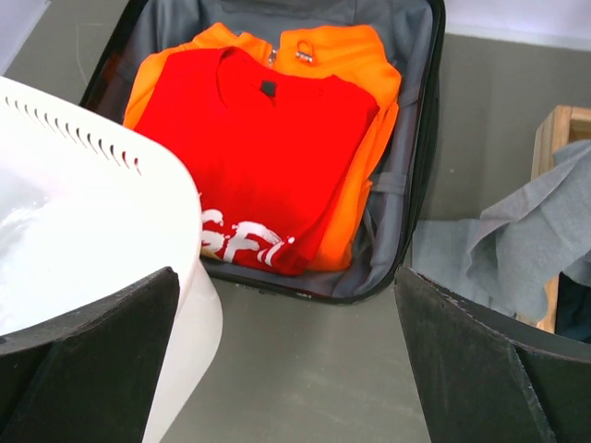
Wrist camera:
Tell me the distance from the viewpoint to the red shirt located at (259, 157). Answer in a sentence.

Measured from the camera, the red shirt located at (259, 157) is 381 mm away.

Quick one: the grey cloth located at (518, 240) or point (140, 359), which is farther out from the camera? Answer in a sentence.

Of the two, point (140, 359) and the grey cloth located at (518, 240), the farther is the grey cloth located at (518, 240).

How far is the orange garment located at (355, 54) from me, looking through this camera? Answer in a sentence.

The distance from the camera to the orange garment located at (355, 54) is 422 mm.

